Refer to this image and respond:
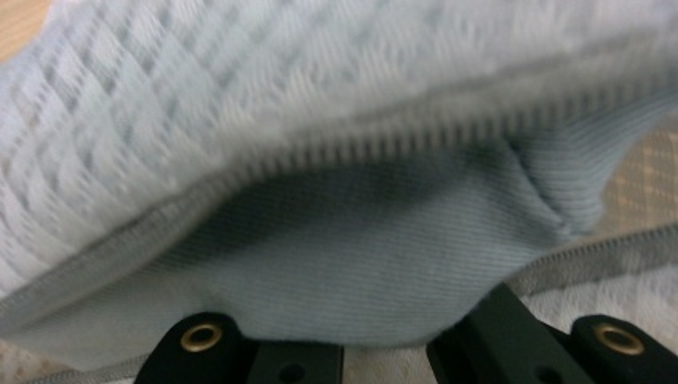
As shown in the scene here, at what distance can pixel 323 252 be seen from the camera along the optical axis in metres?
0.064

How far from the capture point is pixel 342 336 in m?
0.062

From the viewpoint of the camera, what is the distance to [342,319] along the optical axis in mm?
62

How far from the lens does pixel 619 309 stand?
10.9cm

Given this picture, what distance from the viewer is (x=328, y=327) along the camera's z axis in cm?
6.2
